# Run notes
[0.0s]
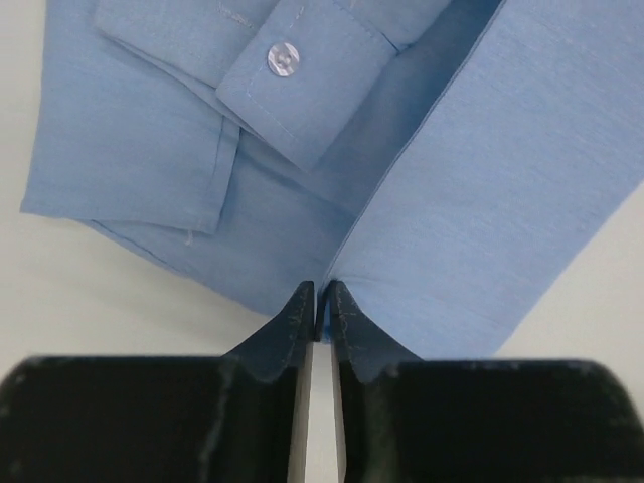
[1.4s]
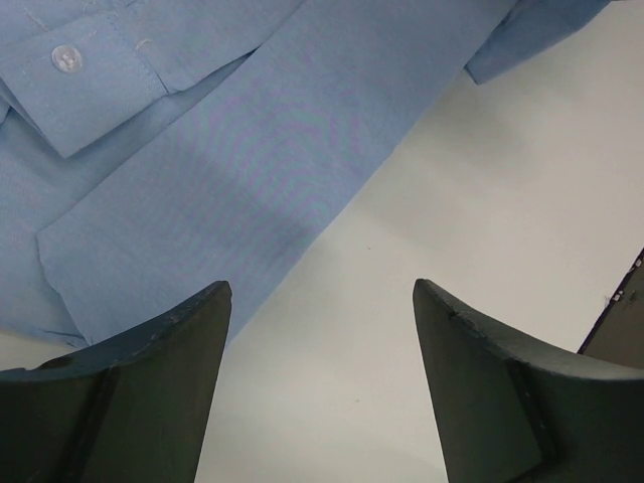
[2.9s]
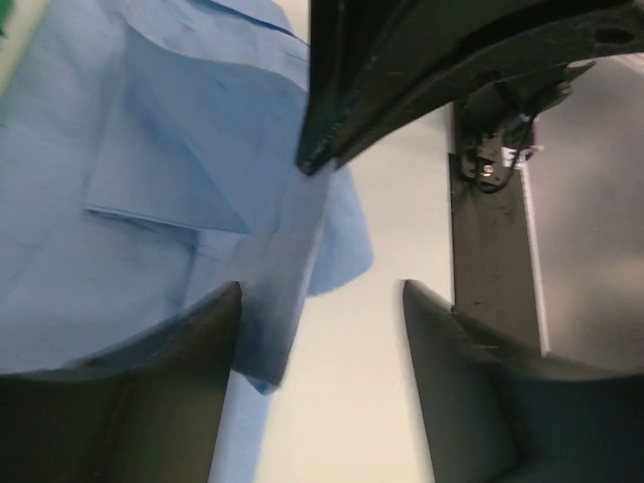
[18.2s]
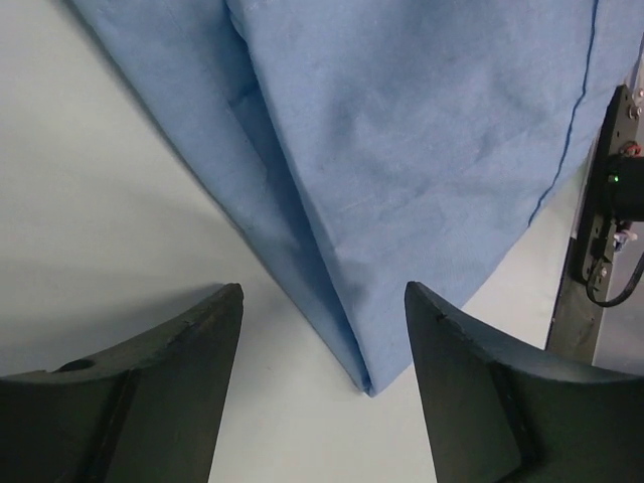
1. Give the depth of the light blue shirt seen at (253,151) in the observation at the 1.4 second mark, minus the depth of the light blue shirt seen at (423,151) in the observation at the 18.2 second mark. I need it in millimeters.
33
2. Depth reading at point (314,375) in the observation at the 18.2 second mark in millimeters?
179
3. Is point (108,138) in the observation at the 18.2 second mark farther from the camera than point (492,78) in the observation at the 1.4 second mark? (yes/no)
No.
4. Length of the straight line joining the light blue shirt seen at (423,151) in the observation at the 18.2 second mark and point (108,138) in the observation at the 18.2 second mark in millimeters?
128
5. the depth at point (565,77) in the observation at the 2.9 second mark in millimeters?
394
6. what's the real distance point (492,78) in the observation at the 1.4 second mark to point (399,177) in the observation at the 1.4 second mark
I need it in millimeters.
84
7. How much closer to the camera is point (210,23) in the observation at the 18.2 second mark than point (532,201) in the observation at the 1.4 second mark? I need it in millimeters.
133
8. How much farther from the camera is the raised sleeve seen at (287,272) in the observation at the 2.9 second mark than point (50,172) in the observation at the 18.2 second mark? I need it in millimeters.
25
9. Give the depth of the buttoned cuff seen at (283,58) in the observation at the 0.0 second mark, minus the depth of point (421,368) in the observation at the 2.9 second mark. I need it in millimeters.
27
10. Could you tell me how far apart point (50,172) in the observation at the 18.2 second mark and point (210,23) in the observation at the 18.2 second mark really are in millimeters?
67
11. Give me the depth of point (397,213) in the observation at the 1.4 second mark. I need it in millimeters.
239
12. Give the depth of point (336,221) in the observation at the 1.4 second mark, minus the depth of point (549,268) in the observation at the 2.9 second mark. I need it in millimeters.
-258
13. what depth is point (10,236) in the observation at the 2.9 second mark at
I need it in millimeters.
294
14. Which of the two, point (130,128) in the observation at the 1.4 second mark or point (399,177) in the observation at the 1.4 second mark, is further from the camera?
point (399,177) in the observation at the 1.4 second mark
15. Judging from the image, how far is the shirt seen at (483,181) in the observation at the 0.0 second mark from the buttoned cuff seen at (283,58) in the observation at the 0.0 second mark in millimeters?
90
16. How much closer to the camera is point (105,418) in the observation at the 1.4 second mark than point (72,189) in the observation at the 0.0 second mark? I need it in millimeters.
145
